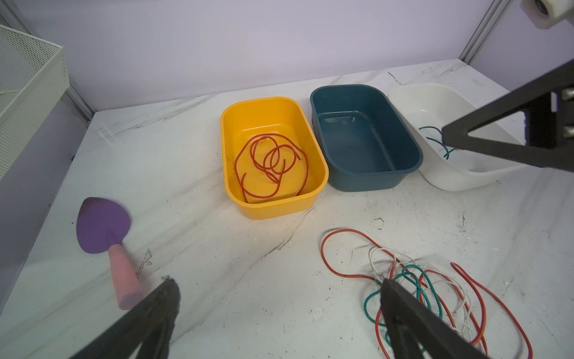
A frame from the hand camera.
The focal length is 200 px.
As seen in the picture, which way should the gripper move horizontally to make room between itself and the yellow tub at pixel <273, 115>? Right
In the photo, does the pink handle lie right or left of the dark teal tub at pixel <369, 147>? Left
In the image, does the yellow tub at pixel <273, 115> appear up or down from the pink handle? Up
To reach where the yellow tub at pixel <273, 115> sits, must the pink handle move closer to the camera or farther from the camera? Farther
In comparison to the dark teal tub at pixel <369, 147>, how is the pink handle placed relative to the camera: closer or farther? Closer
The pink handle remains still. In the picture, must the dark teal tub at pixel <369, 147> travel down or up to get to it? Down
